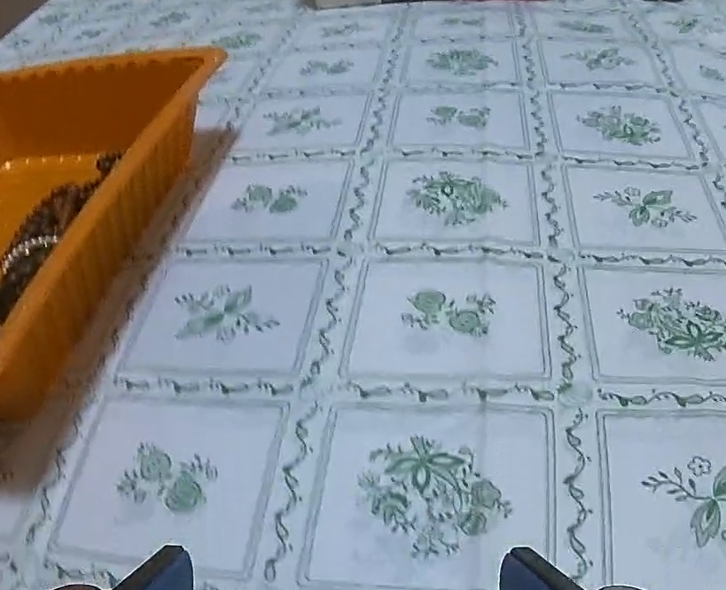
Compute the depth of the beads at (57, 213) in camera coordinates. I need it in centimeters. 35.3 cm.
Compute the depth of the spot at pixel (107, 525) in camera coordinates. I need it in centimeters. 22.2 cm.
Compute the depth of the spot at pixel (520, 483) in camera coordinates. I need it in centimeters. 21.6 cm.
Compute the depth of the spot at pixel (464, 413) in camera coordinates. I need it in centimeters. 24.0 cm.
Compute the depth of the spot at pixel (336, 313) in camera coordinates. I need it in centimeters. 28.8 cm.
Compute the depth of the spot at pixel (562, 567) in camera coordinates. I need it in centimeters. 19.2 cm.
